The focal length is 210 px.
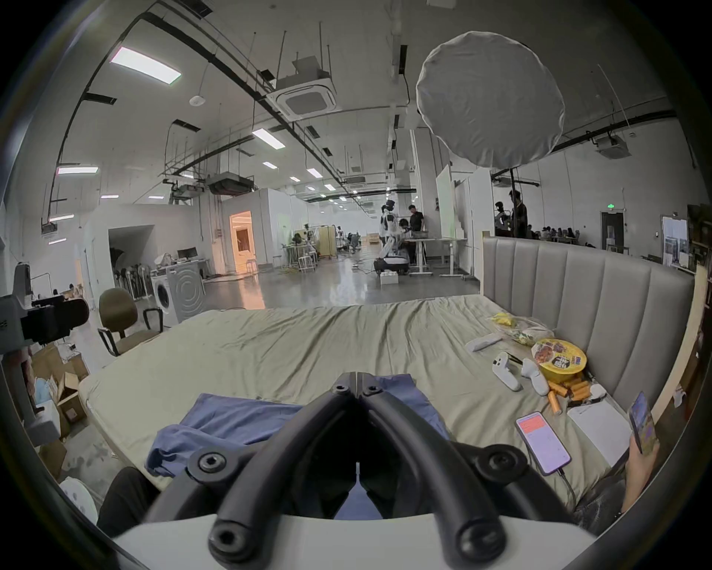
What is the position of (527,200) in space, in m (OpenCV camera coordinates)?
(5.668, -2.788, 5.084)

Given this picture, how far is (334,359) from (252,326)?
56.3cm

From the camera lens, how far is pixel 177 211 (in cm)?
535.9

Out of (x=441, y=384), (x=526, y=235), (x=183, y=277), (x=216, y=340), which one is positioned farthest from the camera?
(x=526, y=235)

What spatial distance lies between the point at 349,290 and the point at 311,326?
2659 mm

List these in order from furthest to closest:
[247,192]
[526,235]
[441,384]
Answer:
[247,192] → [526,235] → [441,384]

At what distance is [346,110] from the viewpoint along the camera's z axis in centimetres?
505.0

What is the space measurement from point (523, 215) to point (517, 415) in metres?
4.094

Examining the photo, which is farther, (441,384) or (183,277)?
(183,277)

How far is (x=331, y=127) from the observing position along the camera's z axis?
602.2 centimetres

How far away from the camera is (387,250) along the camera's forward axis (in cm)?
421.6

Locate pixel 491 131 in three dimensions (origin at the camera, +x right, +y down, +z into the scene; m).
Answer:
(0.738, -0.833, 0.785)

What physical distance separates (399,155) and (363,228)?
118.43 inches

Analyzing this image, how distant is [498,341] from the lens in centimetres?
62.8

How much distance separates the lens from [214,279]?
6104 millimetres

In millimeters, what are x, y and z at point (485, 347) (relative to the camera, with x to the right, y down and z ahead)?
(444, 213, 618)

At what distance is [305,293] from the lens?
3.689 metres

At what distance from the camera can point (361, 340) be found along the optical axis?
78.6 centimetres

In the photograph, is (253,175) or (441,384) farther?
(253,175)

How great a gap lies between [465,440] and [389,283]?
335.3 cm

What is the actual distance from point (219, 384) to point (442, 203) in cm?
470.6

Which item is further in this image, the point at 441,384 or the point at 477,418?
the point at 441,384

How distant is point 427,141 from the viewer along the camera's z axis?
197.21 inches
